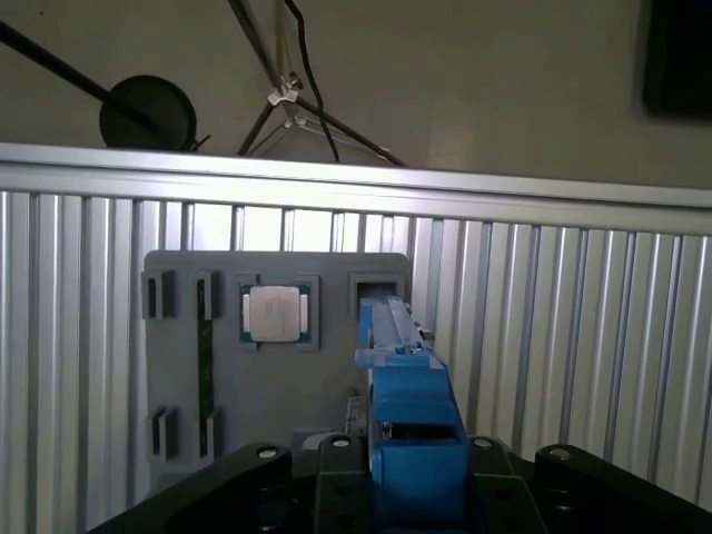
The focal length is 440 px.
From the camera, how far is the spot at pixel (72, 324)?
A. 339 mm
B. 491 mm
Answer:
A
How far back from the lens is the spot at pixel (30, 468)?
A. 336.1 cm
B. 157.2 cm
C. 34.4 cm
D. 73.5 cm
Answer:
C
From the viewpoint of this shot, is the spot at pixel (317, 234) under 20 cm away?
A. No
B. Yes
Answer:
A
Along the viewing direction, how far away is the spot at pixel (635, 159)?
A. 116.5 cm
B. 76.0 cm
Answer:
A
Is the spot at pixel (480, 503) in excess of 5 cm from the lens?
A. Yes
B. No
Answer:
A
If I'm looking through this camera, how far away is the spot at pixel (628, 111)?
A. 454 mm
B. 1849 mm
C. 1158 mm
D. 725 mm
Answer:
C
